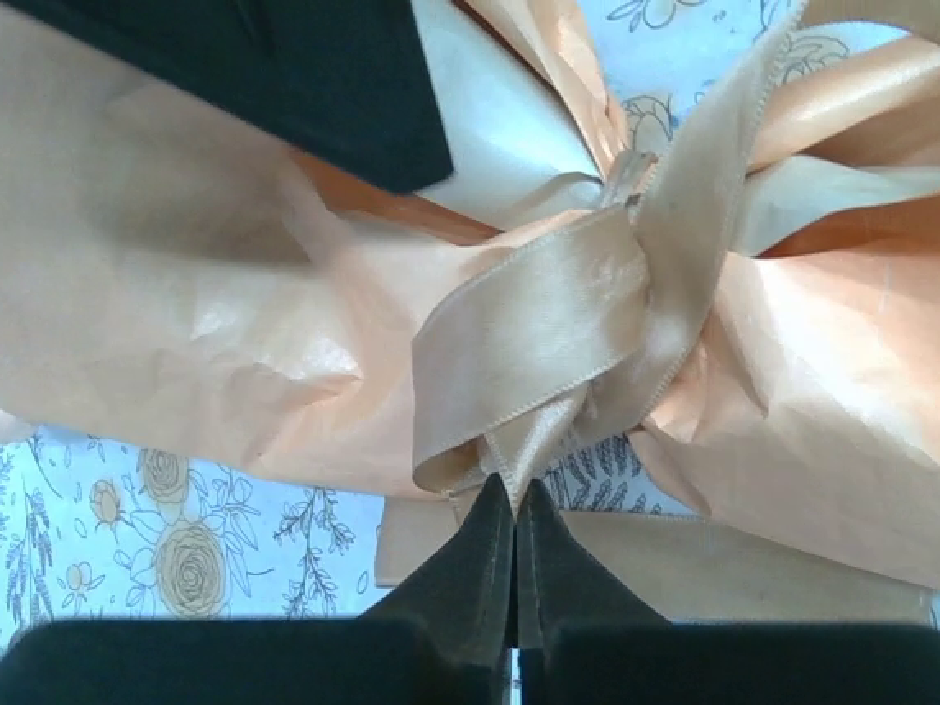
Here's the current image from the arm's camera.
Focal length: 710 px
- viewer distance to the ribbon near (556, 320): 122 mm
- L/R offset to the ribbon near (556, 320): Right: 6 mm
